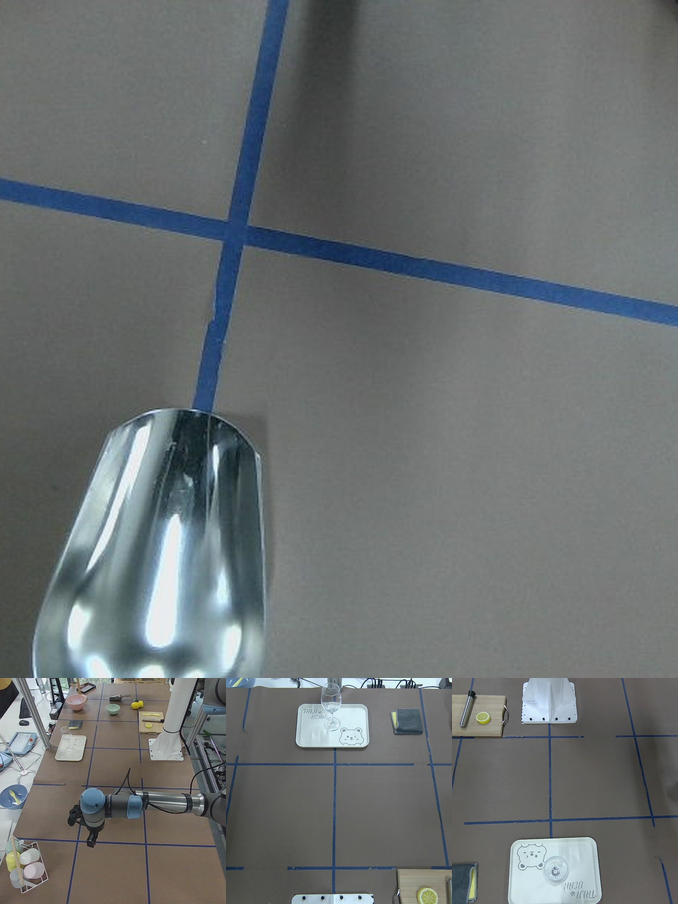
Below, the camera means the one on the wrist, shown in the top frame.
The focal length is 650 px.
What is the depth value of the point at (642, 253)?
13.5 in
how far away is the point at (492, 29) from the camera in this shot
13.2 in
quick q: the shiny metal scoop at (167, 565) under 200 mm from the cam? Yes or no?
No
